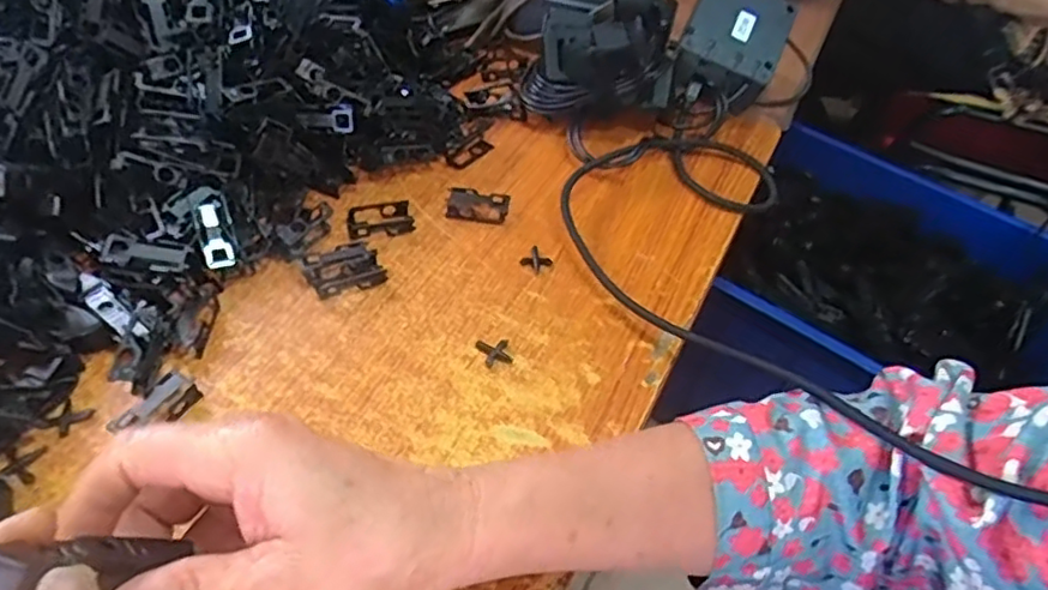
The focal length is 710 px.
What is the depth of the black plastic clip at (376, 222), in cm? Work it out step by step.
Endpoints: (346, 226), (413, 217)
True span ≈ 4.2 cm
Apparent span = √((413 - 346)² + (226 - 217)²) = 68 px
Distance = focal length · true span / apparent span = 710 · 4.2 / 68 = 43.9 cm
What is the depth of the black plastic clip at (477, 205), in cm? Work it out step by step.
Endpoints: (446, 201), (509, 212)
True span ≈ 4.1 cm
Apparent span = √((509 - 446)² + (212 - 201)²) = 64 px
Distance = focal length · true span / apparent span = 710 · 4.1 / 64 = 45.5 cm
